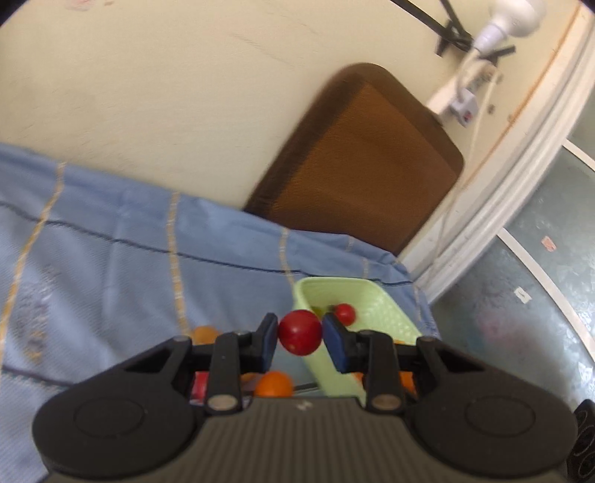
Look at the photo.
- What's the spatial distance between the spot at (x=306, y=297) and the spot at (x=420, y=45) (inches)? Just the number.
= 15.4
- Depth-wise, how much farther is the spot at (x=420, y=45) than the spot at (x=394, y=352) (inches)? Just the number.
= 8.0
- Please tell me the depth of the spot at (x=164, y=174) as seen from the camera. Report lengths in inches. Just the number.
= 12.3
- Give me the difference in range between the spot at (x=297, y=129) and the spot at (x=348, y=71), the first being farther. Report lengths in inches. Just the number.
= 1.8
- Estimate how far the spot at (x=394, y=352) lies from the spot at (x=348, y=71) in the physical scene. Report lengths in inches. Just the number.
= 12.5
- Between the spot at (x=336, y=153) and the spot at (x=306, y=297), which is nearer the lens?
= spot at (x=306, y=297)
